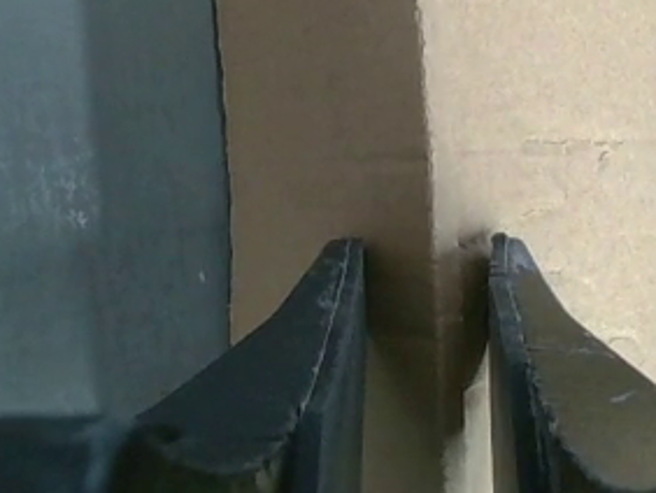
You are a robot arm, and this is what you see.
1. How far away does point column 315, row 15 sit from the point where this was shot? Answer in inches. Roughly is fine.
The camera is 6 inches from point column 315, row 15.
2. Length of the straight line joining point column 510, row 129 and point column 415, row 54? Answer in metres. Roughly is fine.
roughly 0.02 metres
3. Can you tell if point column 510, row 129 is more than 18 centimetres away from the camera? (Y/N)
N
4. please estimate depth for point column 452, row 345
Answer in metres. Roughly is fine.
That's 0.13 metres.
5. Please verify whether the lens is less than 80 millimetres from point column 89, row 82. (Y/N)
N
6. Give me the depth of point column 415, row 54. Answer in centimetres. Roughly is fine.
13 centimetres.
